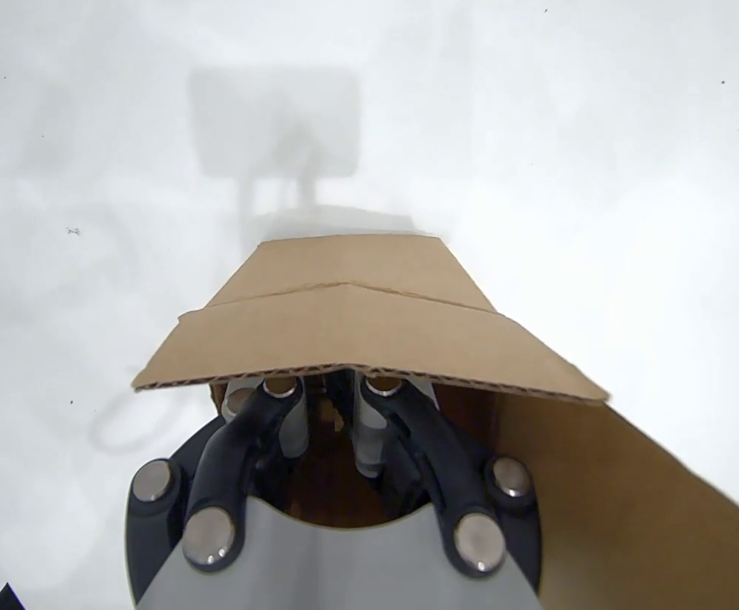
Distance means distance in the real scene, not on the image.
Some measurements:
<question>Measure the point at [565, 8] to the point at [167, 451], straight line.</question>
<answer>29.3 cm</answer>
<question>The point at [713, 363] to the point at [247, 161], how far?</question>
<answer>28.5 cm</answer>
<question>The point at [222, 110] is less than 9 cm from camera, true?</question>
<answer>no</answer>
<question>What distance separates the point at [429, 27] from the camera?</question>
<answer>13.6 cm</answer>
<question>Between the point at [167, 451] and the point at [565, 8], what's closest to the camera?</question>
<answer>the point at [565, 8]</answer>
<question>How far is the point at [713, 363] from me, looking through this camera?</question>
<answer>20.8 cm</answer>
